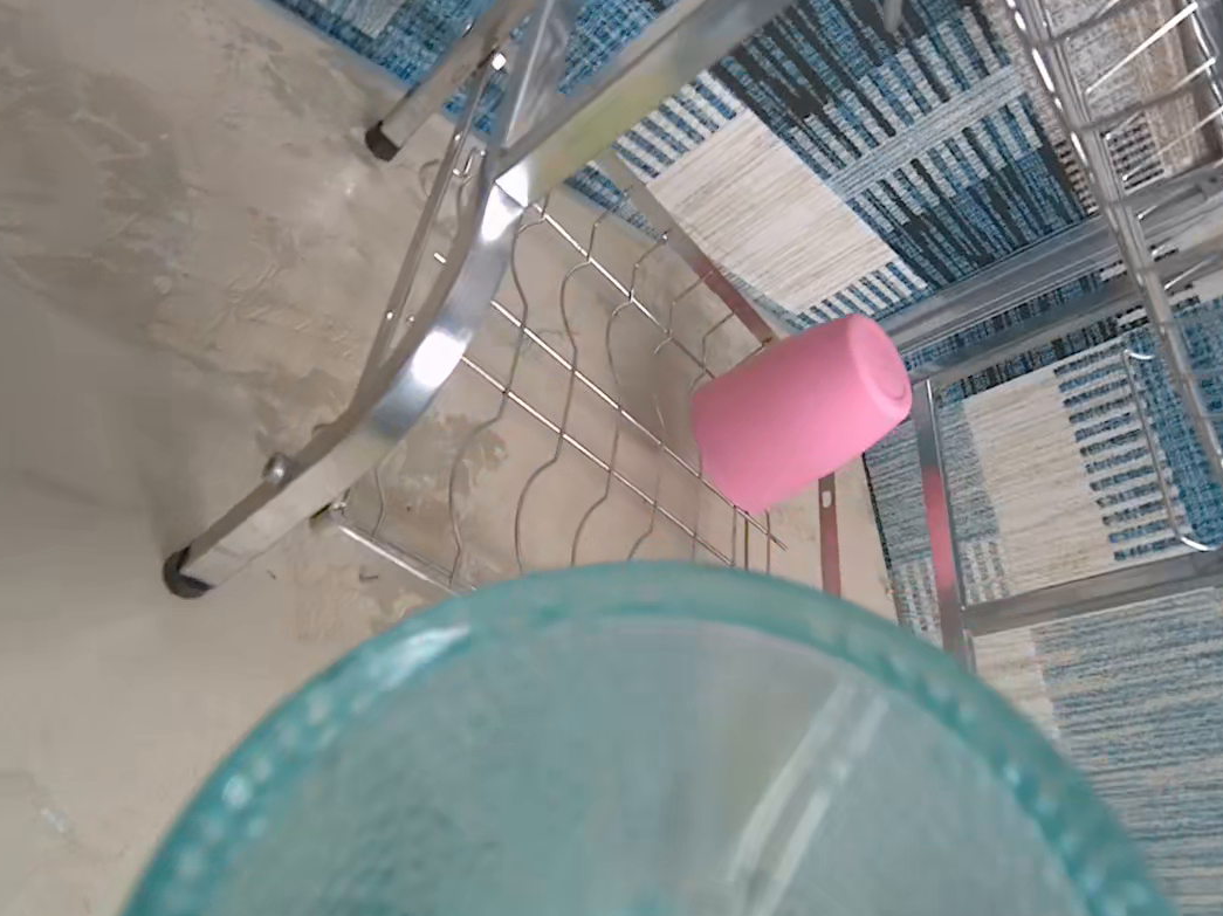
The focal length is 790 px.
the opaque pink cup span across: 7.2 cm
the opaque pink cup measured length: 11.8 cm
